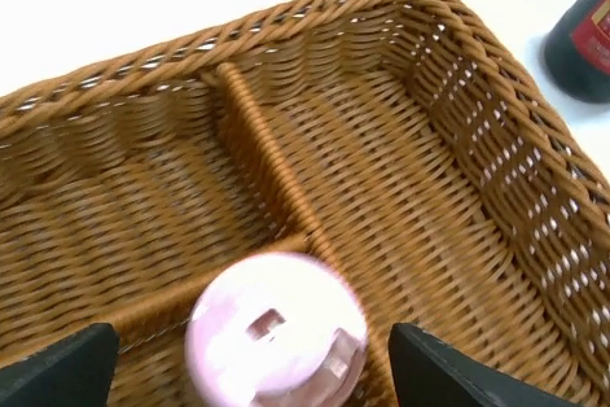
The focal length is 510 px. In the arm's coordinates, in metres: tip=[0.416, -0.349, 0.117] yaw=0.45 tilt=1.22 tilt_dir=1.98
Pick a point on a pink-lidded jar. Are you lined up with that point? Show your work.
Pink-lidded jar: pixel (277, 329)
Where the gripper would land if lowered straight down: (250, 335)
Offset right in the image ~ 0.005 m
Offset up in the image ~ -0.003 m
Image right, in the arm's axes = (cos(yaw), sin(yaw)) = (cos(0.45), sin(0.45)) = (0.900, 0.435)
Image up, in the arm's axes = (-sin(yaw), cos(yaw)) = (-0.435, 0.900)
Move = offset right * image right + offset up * image up = 0.005 * (0.900, 0.435) + (-0.003) * (-0.435, 0.900) = (0.006, -0.001) m
Goal = tip + move = (0.416, -0.349) + (0.006, -0.001) = (0.422, -0.350) m
Distance to move = sqrt(0.006**2 + (-0.001)**2) = 0.006 m
Lined up (within 0.02 m)? 0.006 < 0.02, so yes
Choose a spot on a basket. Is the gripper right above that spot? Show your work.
Basket: pixel (355, 126)
Where the gripper would land if lowered straight down: (250, 335)
Offset right in the image ~ 0.064 m
Offset up in the image ~ 0.137 m
Image right, in the arm's axes = (cos(yaw), sin(yaw)) = (cos(0.45), sin(0.45)) = (0.900, 0.435)
Image up, in the arm's axes = (-sin(yaw), cos(yaw)) = (-0.435, 0.900)
Move = offset right * image right + offset up * image up = 0.064 * (0.900, 0.435) + 0.137 * (-0.435, 0.900) = (-0.002, 0.151) m
Goal = tip + move = (0.416, -0.349) + (-0.002, 0.151) = (0.414, -0.198) m
Distance to move = sqrt((-0.002)**2 + 0.151**2) = 0.151 m
Lined up (within 0.02 m)? 0.151 >= 0.02, so no
